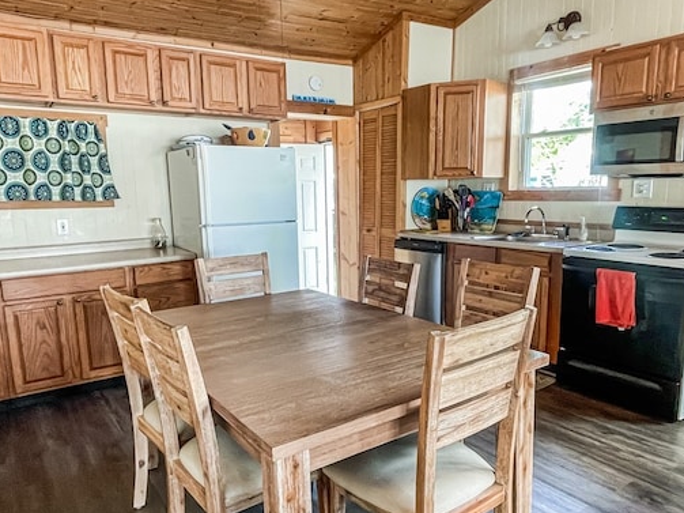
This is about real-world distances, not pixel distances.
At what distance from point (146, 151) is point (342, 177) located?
2064 mm

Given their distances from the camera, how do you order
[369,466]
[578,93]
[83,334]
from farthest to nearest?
[578,93], [83,334], [369,466]

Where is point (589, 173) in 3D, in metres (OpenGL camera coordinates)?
(1.68, 0.56, -3.48)

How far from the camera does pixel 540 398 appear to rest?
3.07 m

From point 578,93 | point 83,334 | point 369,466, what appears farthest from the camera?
point 578,93

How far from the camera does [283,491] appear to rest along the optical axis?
1.14 m

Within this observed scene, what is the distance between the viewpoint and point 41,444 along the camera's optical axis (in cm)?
263

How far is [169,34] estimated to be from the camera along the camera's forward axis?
3888 millimetres

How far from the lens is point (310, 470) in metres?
1.18

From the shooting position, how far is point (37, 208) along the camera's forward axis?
353 cm

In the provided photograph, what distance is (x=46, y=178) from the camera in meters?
3.51

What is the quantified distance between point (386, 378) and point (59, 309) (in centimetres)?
249

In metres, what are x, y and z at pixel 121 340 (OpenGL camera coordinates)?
(-0.81, -0.31, -1.86)

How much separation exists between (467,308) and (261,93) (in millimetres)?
2765

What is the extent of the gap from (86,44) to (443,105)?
103 inches

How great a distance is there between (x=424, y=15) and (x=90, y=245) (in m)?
3.28

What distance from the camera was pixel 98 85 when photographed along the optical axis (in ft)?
11.3

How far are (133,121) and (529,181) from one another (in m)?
3.12

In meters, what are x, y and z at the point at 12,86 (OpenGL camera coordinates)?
(-2.01, 1.04, -3.18)

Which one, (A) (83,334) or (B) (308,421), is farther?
(A) (83,334)

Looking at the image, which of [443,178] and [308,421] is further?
[443,178]

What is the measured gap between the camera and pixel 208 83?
12.7 feet

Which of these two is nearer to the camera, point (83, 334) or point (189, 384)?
point (189, 384)
